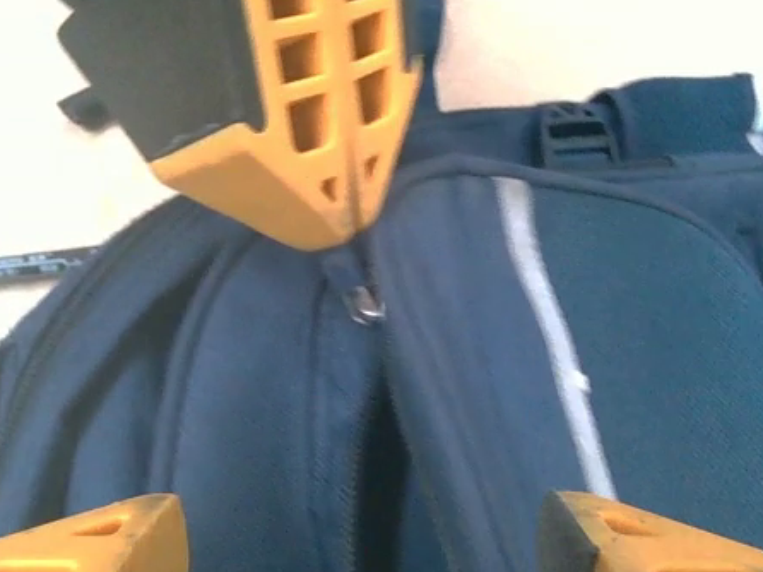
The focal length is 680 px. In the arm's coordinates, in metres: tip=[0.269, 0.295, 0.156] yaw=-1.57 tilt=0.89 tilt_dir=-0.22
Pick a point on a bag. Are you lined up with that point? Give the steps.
Bag: at (289, 405)
Where the gripper would land if lowered vertically: (298, 537)
Offset right in the picture ≈ -0.003 m
Offset up in the picture ≈ 0.028 m
Picture right, in the arm's axes = (cos(yaw), sin(yaw)) = (cos(-1.57), sin(-1.57)) = (0.001, -1.000)
Picture up, in the arm's axes = (-sin(yaw), cos(yaw)) = (1.000, 0.001)
Move = offset right × picture right + offset up × picture up = -0.003 × (0.001, -1.000) + 0.028 × (1.000, 0.001) = (0.028, 0.003) m
Target = tip + move = (0.269, 0.295) + (0.028, 0.003) = (0.297, 0.298) m
Length of the move = √(0.028² + 0.003²) = 0.028 m
Lined up (within 0.02 m)? 0.028 ≥ 0.02, so no
